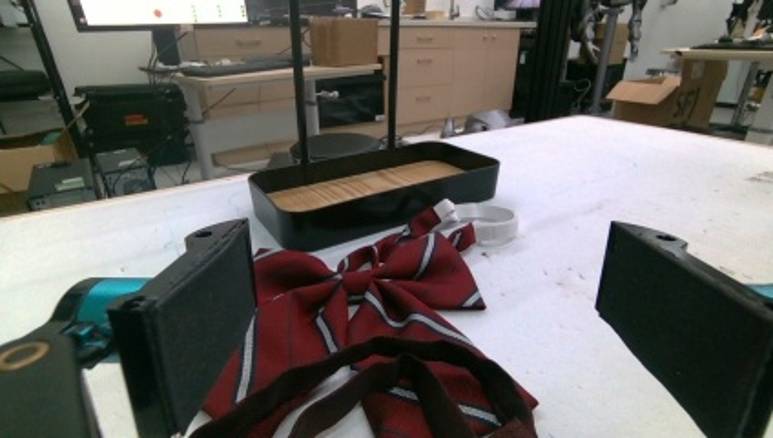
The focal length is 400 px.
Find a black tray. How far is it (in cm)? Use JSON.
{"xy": [310, 230], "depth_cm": 25.8}
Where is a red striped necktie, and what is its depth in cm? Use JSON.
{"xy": [403, 278], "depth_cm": 22.0}
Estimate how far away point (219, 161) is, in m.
2.43
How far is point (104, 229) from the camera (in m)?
0.30
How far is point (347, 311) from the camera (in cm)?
19.8
